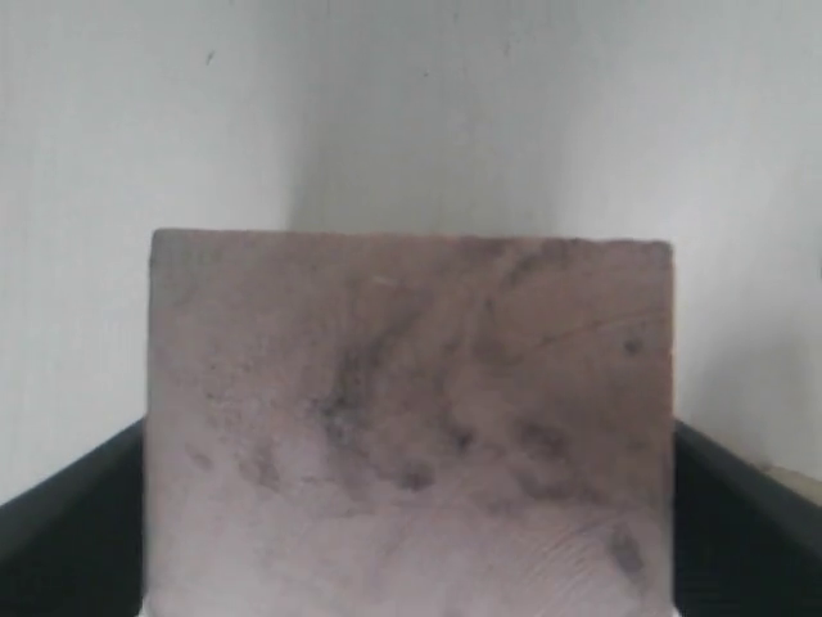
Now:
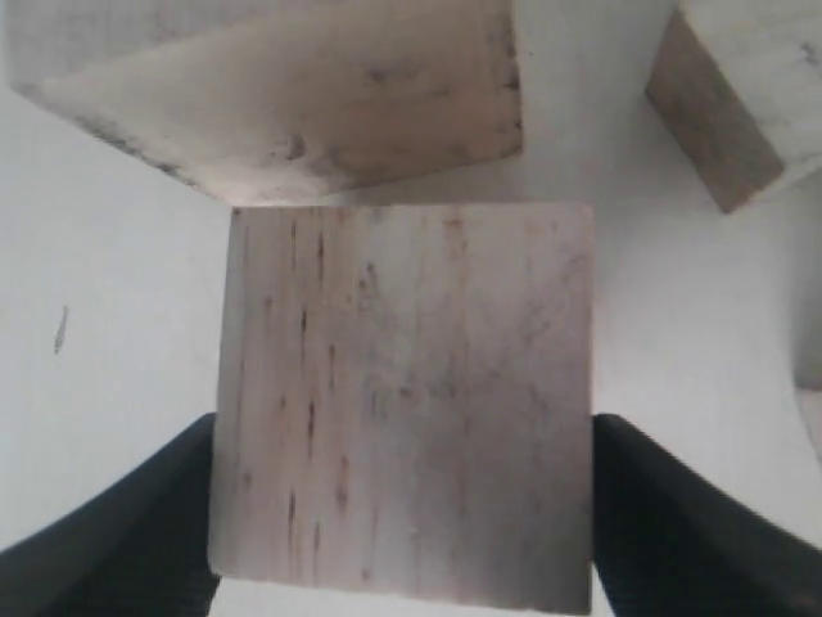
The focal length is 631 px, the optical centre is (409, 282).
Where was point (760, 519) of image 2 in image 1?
on the gripper
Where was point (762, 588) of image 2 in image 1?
on the gripper
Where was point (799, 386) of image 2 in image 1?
out of view
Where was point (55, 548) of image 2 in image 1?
on the gripper
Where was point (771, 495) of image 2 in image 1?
out of view
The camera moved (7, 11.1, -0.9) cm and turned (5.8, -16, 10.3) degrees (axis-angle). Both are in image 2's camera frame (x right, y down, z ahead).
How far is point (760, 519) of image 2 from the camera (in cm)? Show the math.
Same point in image 1: it moves with the camera, so can't triangulate
Depth by eye ≈ 8.2 cm
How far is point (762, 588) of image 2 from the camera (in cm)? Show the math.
Same point in image 1: it moves with the camera, so can't triangulate
Depth by eye ≈ 6.6 cm
